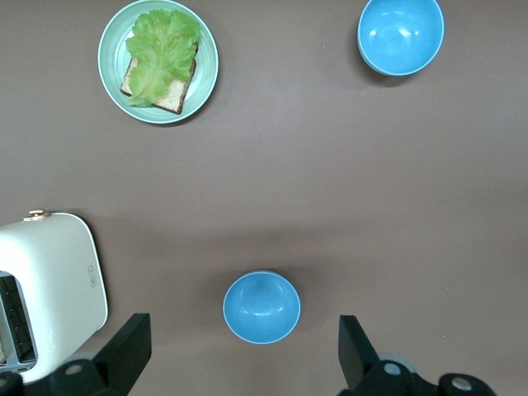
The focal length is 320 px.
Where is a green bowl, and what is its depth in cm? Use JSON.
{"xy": [114, 58], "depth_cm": 53.8}
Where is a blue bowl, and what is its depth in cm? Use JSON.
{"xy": [400, 32], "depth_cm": 53.5}
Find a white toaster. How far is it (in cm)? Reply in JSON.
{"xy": [54, 304], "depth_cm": 45.4}
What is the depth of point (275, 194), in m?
0.58
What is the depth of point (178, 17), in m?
0.52
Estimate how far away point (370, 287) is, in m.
0.60
